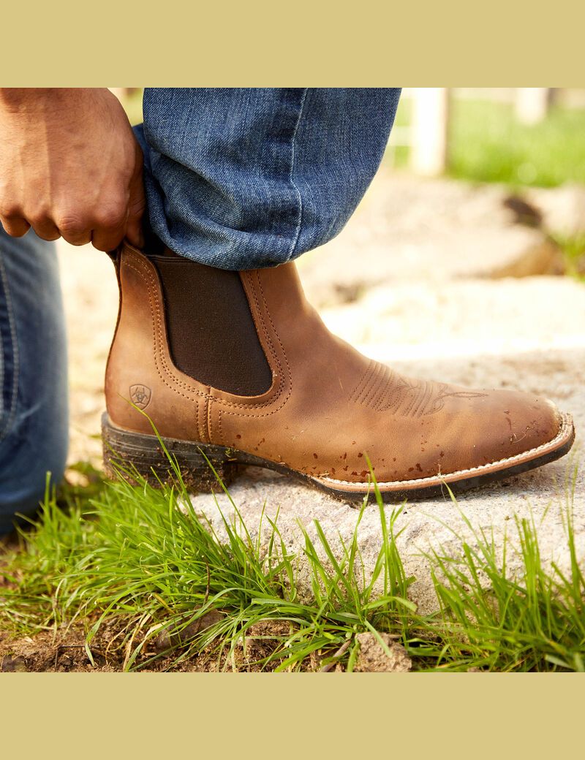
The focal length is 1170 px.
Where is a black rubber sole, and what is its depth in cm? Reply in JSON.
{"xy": [231, 462], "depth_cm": 79.2}
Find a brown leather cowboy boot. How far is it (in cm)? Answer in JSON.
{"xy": [294, 393], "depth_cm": 75.6}
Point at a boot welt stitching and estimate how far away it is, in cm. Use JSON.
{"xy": [477, 469], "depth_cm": 74.1}
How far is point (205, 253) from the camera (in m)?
0.717
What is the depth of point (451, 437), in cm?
74.3
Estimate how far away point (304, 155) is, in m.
0.703
